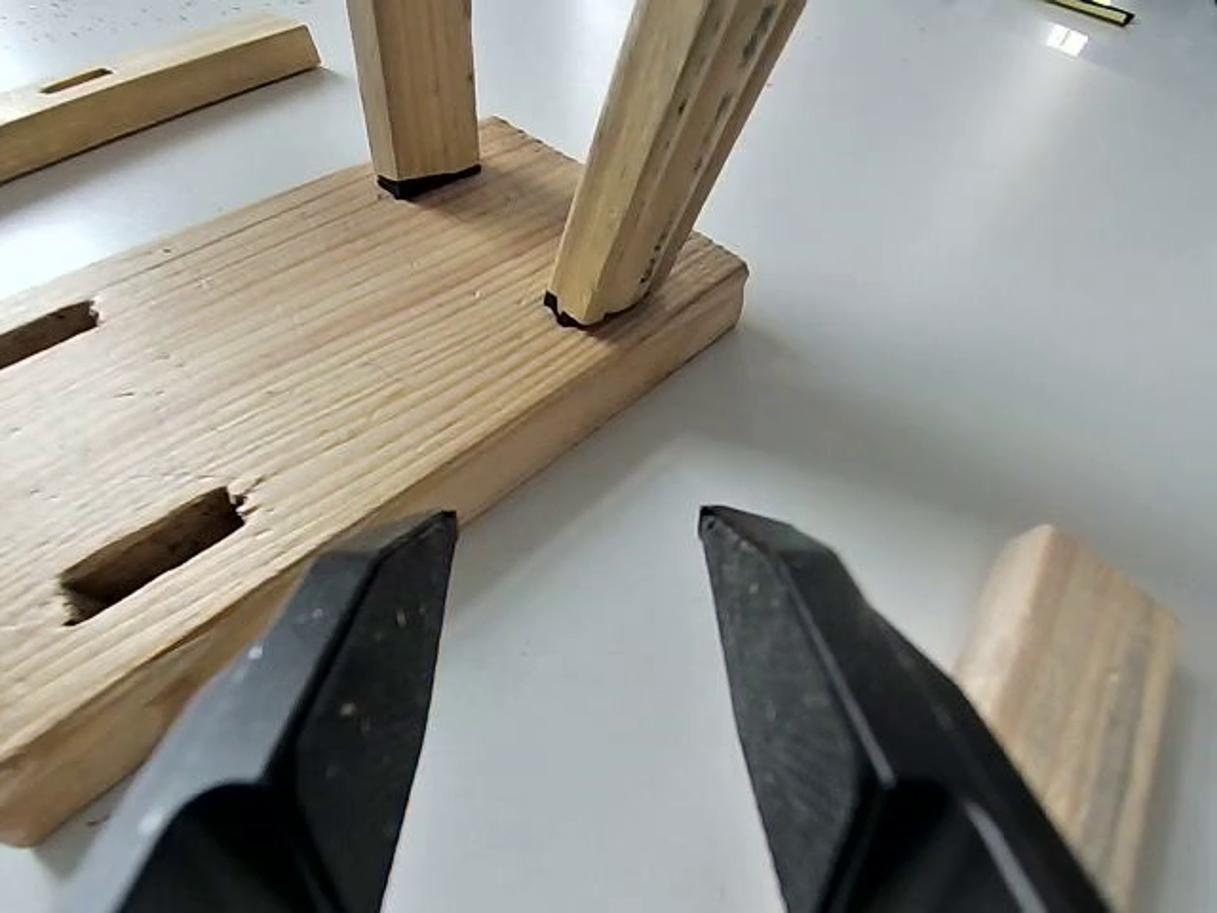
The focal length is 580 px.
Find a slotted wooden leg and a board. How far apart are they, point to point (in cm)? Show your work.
Slotted wooden leg: at (695, 61), depth ≈ 11.8 cm
Board: at (335, 360), depth ≈ 14.9 cm
Difference in the image plane ≈ 10.3 cm
Depth difference = 14.9 - 11.8 = 3.1 cm
Total distance = √(difference in the image plane² + depth difference²) = √(10.3² + 3.1²) = 10.8 cm
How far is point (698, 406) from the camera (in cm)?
18.6
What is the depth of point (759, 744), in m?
0.076
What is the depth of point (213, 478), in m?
0.127
